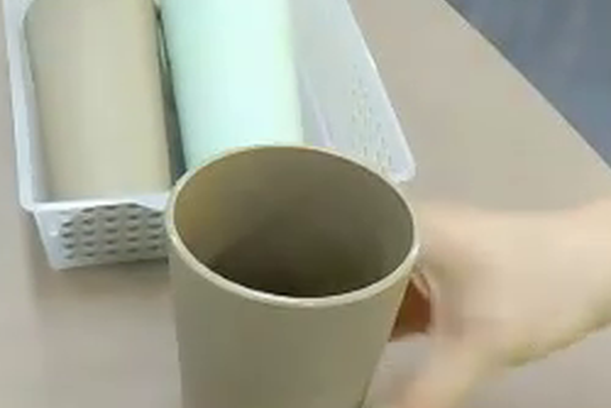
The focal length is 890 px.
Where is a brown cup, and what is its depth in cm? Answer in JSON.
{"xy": [289, 240], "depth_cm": 35.4}
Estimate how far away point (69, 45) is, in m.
0.506
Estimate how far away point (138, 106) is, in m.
0.500
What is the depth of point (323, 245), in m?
0.350
